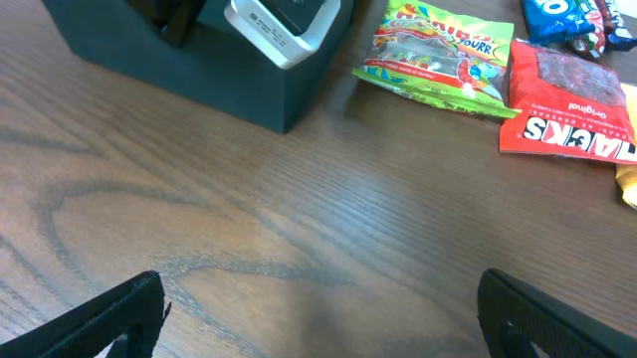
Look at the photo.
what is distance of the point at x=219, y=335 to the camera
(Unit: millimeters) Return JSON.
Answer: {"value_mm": 175}
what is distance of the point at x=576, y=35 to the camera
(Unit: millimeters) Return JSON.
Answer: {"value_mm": 346}
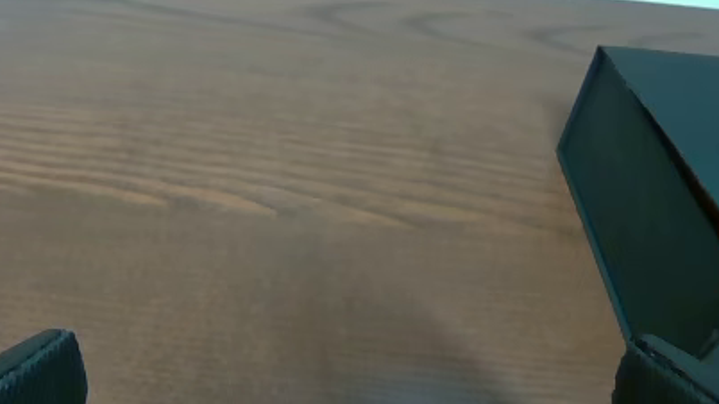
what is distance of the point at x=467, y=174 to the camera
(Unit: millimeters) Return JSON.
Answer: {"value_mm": 370}
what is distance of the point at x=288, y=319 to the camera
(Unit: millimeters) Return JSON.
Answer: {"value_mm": 281}
